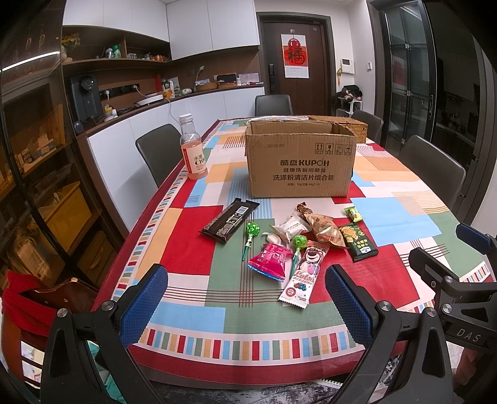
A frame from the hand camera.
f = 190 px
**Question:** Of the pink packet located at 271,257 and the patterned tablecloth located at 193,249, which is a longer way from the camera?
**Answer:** The patterned tablecloth.

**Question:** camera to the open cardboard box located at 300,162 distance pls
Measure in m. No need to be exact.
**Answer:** 0.37 m.

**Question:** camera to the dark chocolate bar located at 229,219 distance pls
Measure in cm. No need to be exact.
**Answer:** 37 cm.

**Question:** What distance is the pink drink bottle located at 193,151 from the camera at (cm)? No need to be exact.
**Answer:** 51 cm.

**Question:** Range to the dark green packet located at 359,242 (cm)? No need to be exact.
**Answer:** 29 cm.

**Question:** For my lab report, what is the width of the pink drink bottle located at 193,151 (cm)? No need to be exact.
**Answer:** 6 cm.

